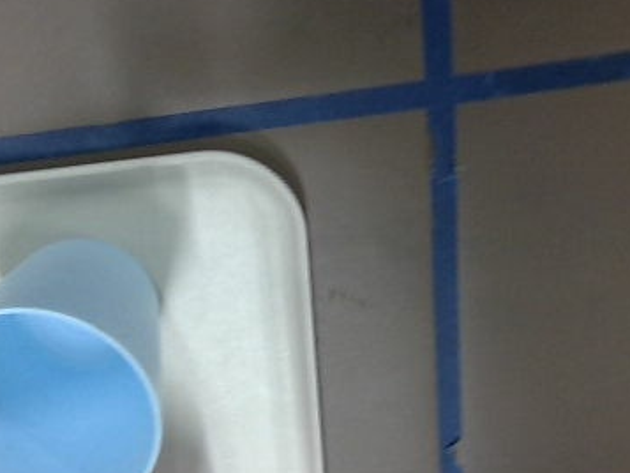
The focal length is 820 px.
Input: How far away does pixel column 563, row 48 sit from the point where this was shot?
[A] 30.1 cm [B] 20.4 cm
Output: [A] 30.1 cm
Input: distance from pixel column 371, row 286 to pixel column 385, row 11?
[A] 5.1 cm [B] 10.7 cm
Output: [B] 10.7 cm
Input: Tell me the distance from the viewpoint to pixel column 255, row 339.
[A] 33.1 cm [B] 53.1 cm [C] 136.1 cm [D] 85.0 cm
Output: [A] 33.1 cm
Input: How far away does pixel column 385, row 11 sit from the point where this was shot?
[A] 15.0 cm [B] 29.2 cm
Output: [B] 29.2 cm
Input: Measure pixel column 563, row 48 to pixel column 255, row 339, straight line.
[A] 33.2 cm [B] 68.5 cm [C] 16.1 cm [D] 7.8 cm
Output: [C] 16.1 cm
